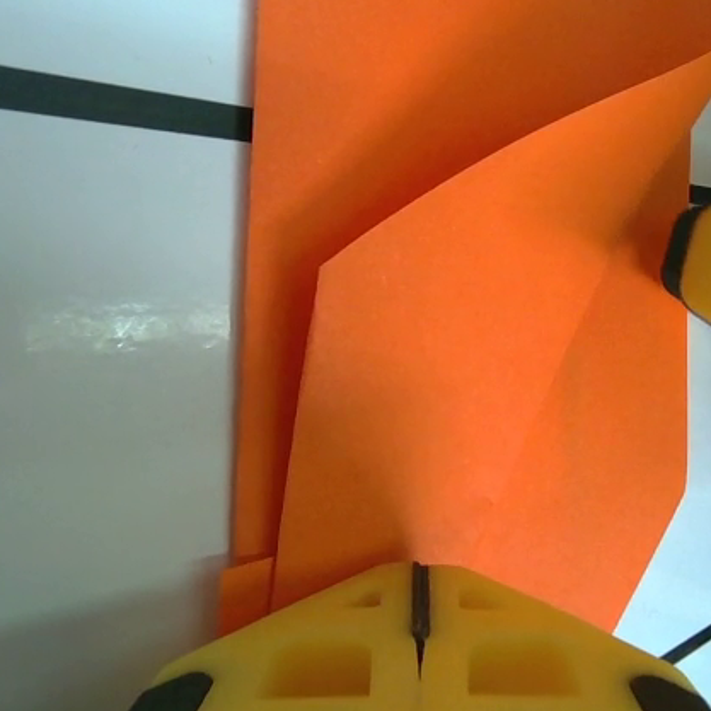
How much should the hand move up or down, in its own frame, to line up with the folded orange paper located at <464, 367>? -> It's 1.1 inches up in the gripper's frame.
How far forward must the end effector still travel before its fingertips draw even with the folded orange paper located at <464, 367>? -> 0.7 inches along the approach axis.
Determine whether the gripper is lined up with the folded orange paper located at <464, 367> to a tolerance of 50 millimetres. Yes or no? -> Yes
